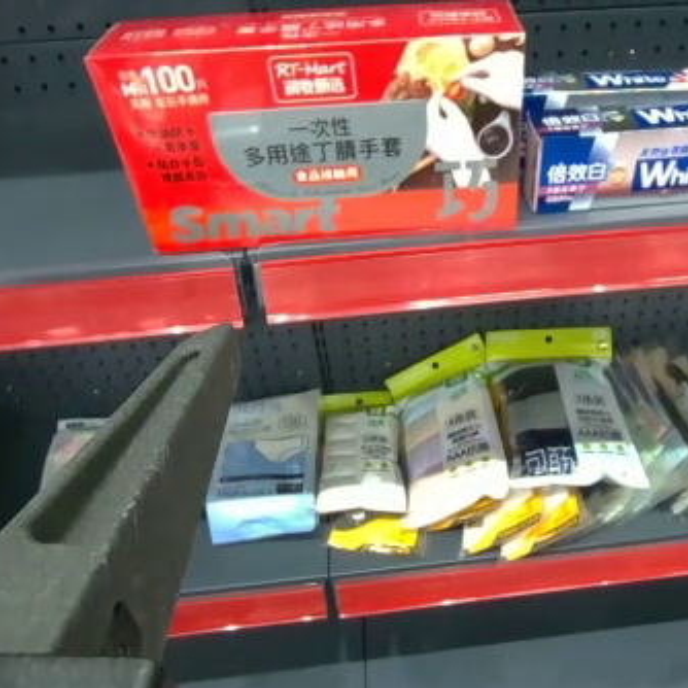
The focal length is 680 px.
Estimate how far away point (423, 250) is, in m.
0.419
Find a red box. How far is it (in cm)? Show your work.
Location: (316, 124)
Edge pixels: (117, 139), (520, 113)
Size in pixels = sqrt((520 - 117)^2 + (139 - 113)^2) = 404 px
True size ≈ 22.6 cm
Distance = focal length * true size / size in pixels = 680 * 22.6 / 404 = 38.0 cm
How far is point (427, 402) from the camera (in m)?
0.798
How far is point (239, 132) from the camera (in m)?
0.382
